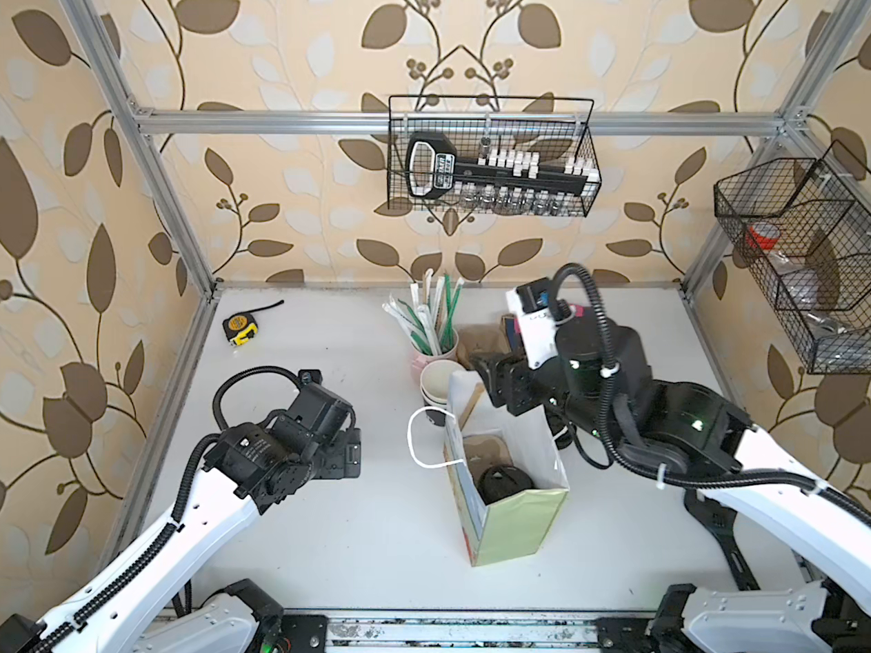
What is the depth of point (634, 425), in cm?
44.7
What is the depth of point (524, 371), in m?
0.550
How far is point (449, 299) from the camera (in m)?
0.953
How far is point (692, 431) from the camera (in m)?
0.429
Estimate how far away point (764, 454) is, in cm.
42.5
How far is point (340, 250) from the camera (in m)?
1.190
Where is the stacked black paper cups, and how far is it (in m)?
(434, 388), 0.898 m
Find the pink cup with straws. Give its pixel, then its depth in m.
(425, 319), 0.884 m
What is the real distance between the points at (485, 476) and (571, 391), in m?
0.371
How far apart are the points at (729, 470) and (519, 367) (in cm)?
21.2
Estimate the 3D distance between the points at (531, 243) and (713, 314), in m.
0.478
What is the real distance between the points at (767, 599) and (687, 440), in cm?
28.8
